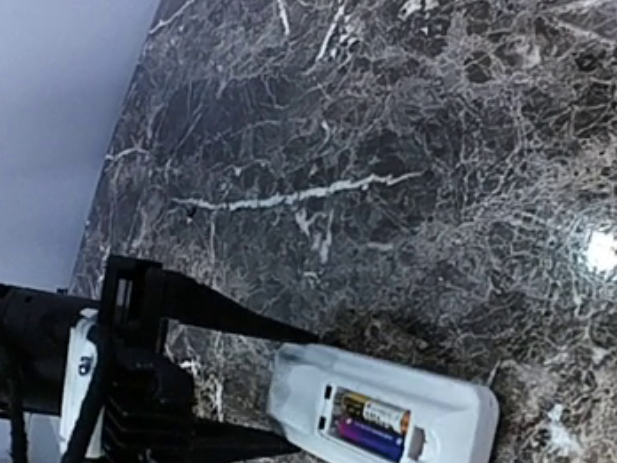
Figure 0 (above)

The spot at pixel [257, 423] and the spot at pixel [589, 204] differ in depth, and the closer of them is the spot at pixel [589, 204].
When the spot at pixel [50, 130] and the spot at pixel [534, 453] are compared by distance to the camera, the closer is the spot at pixel [534, 453].
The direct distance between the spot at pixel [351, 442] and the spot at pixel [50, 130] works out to 62.0cm.
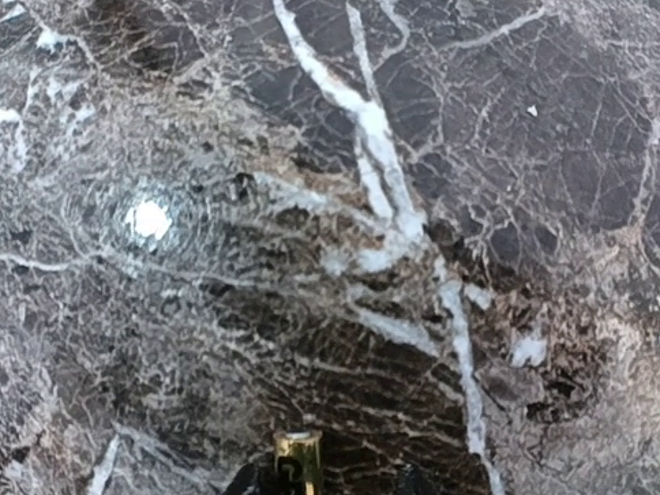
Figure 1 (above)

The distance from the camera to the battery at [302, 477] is 9.0cm.
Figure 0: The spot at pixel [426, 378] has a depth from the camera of 21.5cm.
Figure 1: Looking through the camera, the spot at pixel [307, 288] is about 10.2cm away.
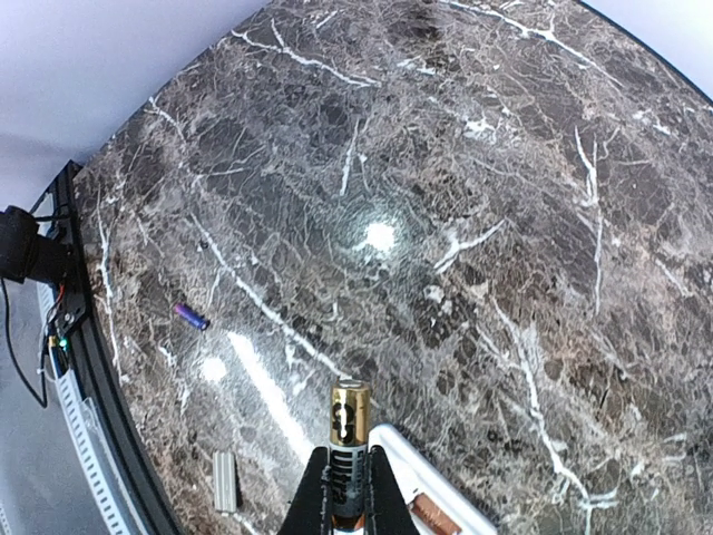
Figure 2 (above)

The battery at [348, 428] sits 8.7cm from the camera.
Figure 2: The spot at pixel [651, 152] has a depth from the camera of 26.4cm.
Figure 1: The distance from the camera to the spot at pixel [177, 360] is 10.0cm.
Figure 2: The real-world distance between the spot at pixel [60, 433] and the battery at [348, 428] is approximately 50.8cm.
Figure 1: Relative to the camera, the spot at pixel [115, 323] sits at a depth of 10.1cm.
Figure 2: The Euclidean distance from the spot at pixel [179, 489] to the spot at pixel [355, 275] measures 27.3cm.
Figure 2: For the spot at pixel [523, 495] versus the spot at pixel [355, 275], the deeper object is the spot at pixel [355, 275].
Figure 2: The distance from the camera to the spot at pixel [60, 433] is 37.5cm.
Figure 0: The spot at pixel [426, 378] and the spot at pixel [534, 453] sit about 4.9cm from each other.
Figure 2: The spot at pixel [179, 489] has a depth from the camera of 31.1cm.
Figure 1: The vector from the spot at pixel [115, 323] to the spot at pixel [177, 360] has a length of 1.8cm.
